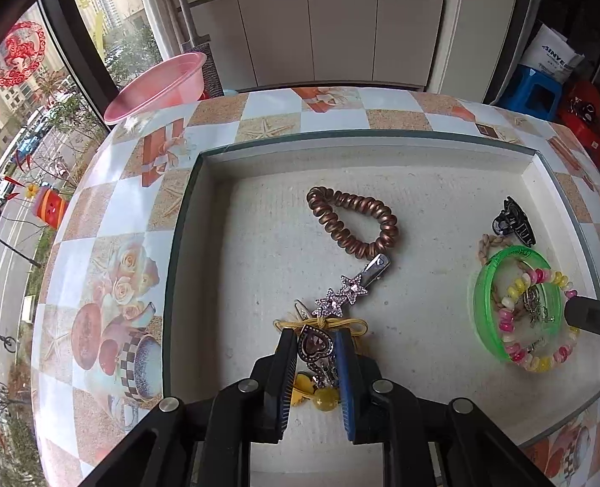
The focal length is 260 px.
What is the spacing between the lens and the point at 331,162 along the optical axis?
0.613ft

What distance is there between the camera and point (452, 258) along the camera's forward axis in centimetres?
14.6

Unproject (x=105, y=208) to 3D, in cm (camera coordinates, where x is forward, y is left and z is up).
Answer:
(20.0, 18.9, 3.9)

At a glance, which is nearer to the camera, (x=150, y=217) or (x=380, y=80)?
(x=150, y=217)

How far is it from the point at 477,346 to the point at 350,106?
0.239 metres

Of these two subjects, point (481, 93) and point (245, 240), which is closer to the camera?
point (245, 240)

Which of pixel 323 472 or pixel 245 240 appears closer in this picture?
pixel 323 472

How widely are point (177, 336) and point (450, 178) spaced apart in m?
0.217

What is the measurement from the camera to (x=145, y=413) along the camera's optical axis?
12.2 centimetres

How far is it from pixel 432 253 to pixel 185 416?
0.156 meters

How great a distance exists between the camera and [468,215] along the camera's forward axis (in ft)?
0.524

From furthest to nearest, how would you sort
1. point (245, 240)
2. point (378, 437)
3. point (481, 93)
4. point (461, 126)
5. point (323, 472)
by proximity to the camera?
point (481, 93), point (461, 126), point (245, 240), point (323, 472), point (378, 437)

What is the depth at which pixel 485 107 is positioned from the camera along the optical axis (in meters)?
0.236

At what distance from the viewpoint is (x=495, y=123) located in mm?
216

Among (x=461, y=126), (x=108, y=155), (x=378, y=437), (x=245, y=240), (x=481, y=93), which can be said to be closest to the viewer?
(x=378, y=437)

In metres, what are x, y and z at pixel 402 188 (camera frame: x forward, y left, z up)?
(0.176, -0.073, 0.041)

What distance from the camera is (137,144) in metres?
0.241

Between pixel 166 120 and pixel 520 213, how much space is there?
0.362 meters

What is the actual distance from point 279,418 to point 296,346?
46mm

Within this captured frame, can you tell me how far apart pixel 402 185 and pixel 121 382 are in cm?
24.6

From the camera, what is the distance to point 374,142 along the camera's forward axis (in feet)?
0.555

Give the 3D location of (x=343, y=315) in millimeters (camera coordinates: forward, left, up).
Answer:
(138, -24, -39)

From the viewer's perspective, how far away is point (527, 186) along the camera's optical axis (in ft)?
0.557
